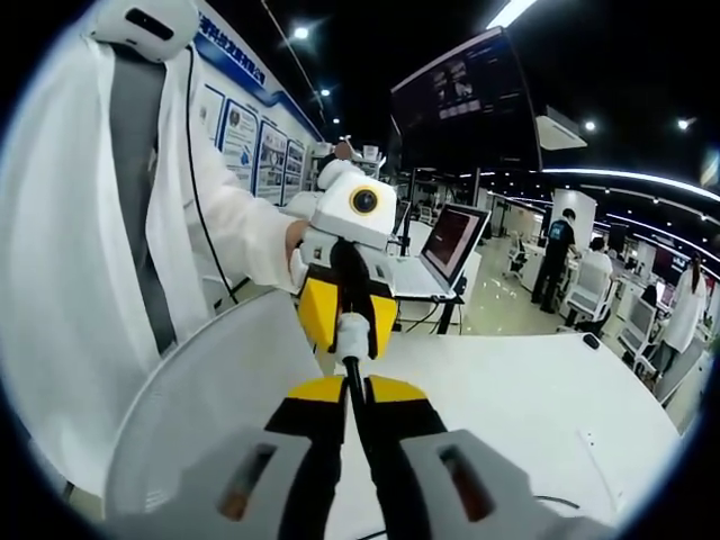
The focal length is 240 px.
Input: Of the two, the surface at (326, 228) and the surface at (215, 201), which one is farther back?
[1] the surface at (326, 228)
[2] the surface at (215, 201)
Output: [2] the surface at (215, 201)
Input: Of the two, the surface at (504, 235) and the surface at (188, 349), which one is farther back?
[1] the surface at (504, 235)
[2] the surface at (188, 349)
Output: [1] the surface at (504, 235)
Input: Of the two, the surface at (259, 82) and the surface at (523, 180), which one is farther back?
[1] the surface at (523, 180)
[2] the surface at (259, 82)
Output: [1] the surface at (523, 180)
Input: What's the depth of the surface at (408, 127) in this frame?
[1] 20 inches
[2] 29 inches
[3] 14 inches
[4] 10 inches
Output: [2] 29 inches
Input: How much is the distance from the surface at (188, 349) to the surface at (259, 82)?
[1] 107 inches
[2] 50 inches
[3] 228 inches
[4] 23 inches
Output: [1] 107 inches
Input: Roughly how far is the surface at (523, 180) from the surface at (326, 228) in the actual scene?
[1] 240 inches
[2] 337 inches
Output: [1] 240 inches
